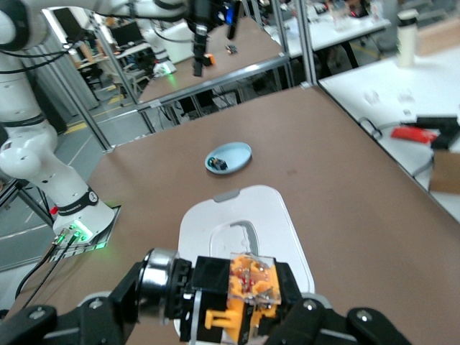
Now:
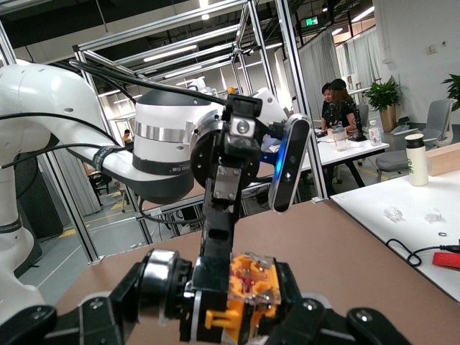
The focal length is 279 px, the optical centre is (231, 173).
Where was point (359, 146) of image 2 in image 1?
[359, 25]
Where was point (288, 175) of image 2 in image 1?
moved
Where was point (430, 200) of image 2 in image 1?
[409, 81]
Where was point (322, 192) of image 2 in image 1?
[311, 78]
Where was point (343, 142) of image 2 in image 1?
[342, 21]
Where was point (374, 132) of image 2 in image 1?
[376, 8]
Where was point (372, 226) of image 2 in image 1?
[351, 107]
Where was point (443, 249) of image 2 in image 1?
[402, 124]
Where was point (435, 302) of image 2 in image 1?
[381, 164]
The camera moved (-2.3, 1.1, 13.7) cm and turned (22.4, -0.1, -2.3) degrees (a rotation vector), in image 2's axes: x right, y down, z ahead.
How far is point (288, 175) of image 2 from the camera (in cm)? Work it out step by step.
Match in image 1: it moved, so can't triangulate
Estimated depth: about 25.5 cm
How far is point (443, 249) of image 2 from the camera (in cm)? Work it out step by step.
Match in image 1: (402, 124)
Lens distortion: small
Without the rotation = (402, 124) rotated by (-22.4, 0.1, 2.3) degrees = (405, 242)
Parallax in x = 405 - 443 = -38 px
Pixels from centre = 405 - 231 = 174 px
Depth = (focal length * move right - pixels from centre * move ahead) / parallax = (279 * (-2.3) - 174 * 13.7) / (-38) = (-641.7 - 2383.8) / (-38) = -3025.5 / (-38) = 79.6 cm
